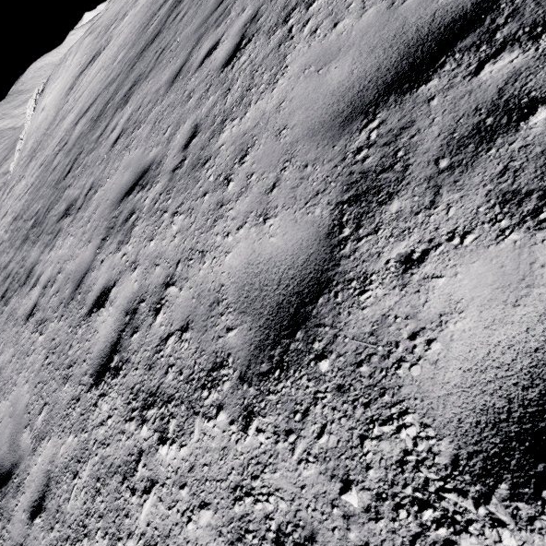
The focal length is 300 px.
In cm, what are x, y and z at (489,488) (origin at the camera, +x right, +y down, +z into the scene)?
(68, 68, 95)

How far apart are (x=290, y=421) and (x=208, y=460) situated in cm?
60

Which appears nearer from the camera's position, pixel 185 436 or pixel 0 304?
pixel 185 436

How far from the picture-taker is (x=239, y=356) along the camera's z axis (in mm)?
1820

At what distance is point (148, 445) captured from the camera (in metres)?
2.05

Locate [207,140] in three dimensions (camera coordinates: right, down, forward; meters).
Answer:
(-0.75, -1.53, 3.37)

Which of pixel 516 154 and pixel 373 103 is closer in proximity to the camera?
pixel 516 154

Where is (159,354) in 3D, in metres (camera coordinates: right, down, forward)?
(-0.92, 0.66, 2.38)

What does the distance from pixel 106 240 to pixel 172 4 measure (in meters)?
10.5

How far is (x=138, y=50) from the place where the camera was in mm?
10562

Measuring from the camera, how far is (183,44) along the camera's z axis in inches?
247

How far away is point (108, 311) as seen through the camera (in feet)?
11.0

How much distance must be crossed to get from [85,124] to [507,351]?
1471 cm

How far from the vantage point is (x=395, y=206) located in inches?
59.7

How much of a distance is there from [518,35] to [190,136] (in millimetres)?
3310

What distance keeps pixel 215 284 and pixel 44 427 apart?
2888 mm

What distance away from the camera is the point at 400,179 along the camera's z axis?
5.10ft

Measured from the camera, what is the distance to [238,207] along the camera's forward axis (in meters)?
2.43

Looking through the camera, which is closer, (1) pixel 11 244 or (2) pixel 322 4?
(2) pixel 322 4

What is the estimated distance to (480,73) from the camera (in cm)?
149

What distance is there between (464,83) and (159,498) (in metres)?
2.91

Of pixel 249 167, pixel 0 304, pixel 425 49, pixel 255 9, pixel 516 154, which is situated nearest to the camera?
pixel 516 154

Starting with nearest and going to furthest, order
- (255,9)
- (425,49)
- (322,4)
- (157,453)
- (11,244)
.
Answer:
(425,49) → (157,453) → (322,4) → (255,9) → (11,244)
